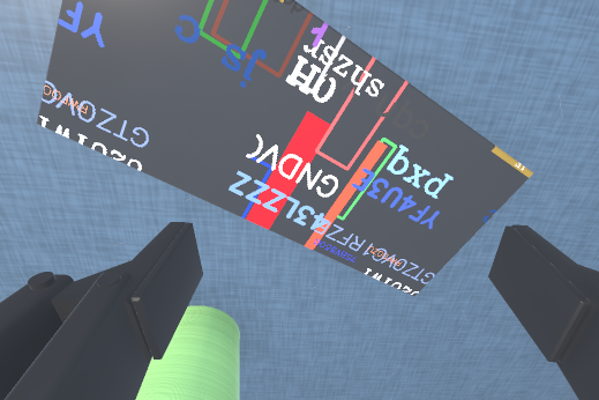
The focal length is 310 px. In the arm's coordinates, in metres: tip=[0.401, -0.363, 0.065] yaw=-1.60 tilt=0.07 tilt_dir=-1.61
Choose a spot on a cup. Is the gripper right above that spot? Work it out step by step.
Cup: pixel (186, 398)
Where the gripper would land: (327, 169)
Offset right in the image ≈ -0.079 m
Offset up in the image ≈ -0.109 m
Image right, in the arm's axes = (cos(yaw), sin(yaw)) = (cos(-1.60), sin(-1.60)) = (-0.029, -1.000)
Image up, in the arm's axes = (-sin(yaw), cos(yaw)) = (1.000, -0.029)
Move = offset right × image right + offset up × image up = -0.079 × (-0.029, -1.000) + (-0.109) × (1.000, -0.029) = (-0.107, 0.082) m
New position = tip + move = (0.401, -0.363) + (-0.107, 0.082) = (0.294, -0.281) m
Distance to move = √((-0.107)² + 0.082²) = 0.135 m
Lined up (within 0.02 m)? 0.135 ≥ 0.02, so no
